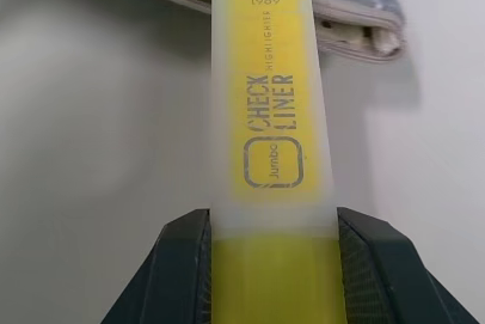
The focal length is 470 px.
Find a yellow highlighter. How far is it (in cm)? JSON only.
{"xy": [271, 123], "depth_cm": 9.7}
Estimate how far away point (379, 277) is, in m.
0.07
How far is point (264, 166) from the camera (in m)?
0.09
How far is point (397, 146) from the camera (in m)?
0.17
